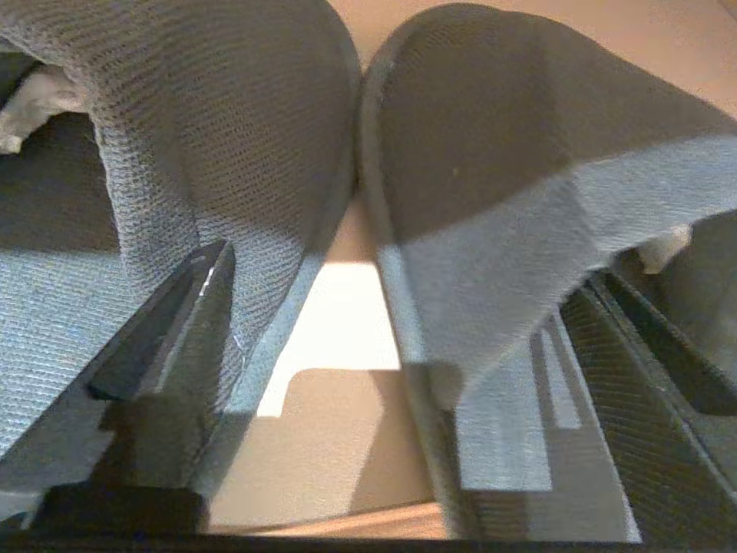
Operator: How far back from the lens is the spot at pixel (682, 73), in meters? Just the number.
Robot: 0.310
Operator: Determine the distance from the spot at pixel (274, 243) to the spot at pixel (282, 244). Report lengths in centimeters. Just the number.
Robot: 0.3
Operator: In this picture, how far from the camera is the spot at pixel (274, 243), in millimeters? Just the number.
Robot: 134
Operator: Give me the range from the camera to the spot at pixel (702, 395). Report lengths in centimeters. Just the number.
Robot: 7.5
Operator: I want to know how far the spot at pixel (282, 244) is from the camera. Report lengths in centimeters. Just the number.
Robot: 13.8
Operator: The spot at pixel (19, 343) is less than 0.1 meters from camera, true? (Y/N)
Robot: N
